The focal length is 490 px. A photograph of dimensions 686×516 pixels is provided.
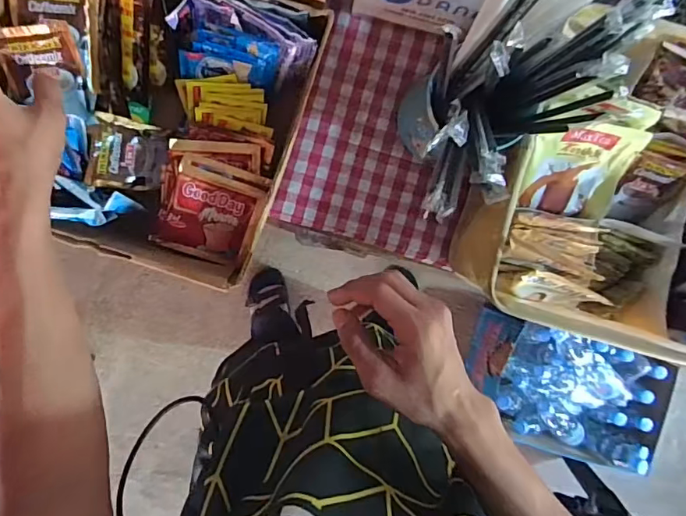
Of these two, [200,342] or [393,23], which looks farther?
[200,342]

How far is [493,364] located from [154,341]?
922mm

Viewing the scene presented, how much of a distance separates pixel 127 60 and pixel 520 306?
0.430m

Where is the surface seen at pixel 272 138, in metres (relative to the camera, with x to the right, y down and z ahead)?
(-0.071, -0.119, 0.476)

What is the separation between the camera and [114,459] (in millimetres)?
1351

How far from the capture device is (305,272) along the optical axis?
1416 millimetres

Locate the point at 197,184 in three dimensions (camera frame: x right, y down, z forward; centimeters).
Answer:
(-13.9, -7.0, 45.1)

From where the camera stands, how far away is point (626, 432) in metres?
1.324

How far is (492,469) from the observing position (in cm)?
36.0

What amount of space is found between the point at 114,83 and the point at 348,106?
0.234 metres

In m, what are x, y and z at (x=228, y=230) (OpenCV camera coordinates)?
(-0.112, -0.027, 0.463)

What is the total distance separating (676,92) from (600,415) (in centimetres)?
109.2

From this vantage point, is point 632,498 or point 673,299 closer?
point 673,299

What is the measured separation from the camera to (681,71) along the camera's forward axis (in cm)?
46.9

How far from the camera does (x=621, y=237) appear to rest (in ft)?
1.662

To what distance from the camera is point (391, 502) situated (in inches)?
14.26

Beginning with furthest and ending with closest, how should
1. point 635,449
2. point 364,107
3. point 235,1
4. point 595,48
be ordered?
point 635,449
point 364,107
point 235,1
point 595,48

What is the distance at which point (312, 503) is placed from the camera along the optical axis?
1.004 feet

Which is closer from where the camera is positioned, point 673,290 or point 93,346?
point 673,290

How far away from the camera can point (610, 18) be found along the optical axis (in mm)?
307

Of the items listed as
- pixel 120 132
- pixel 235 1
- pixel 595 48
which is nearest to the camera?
pixel 595 48

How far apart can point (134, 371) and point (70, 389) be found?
3.655 feet

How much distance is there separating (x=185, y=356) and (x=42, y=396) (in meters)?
1.094
